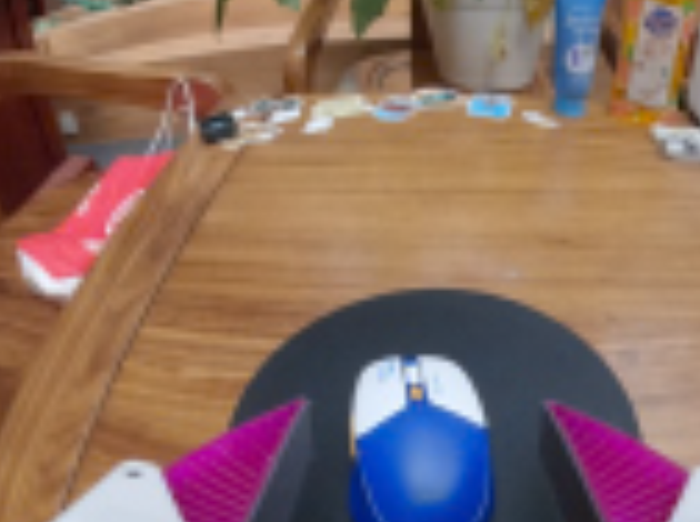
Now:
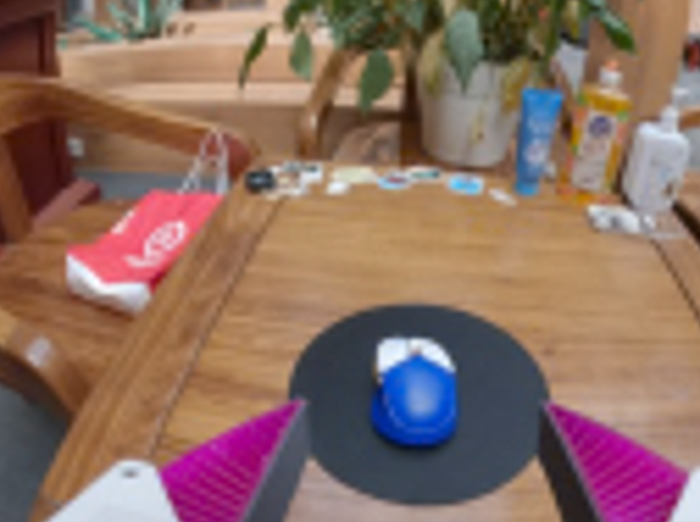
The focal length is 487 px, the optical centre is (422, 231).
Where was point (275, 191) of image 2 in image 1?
[236, 139]
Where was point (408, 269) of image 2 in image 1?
[413, 232]
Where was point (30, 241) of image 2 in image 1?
[1, 235]
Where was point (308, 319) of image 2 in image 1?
[261, 325]
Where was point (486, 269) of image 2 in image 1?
[528, 223]
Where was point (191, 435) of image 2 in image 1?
hidden
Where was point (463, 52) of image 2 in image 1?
out of view
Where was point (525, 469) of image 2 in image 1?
out of view
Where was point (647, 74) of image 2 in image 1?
out of view
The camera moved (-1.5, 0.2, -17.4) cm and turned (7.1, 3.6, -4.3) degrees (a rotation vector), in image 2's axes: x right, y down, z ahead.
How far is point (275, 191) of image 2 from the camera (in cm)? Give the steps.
In image 1: (236, 139)
Lens distortion: too large to triangulate
Depth by eye ≈ 65.0 cm
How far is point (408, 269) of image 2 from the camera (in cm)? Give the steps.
In image 1: (413, 232)
Lens distortion: small
Without the rotation = (413, 232) rotated by (-7.1, -3.6, 4.3) degrees = (380, 291)
Disparity in x = 380 - 408 = -28 px
Pixels from centre = 380 - 422 = -42 px
Depth = (focal length * move right - pixels from centre * move ahead) / disparity = (487 * (-1.5) - (-42) * (-17.4)) / (-28) = (-730.5 - 730.8) / (-28) = -1461.3 / (-28) = 52.2 cm
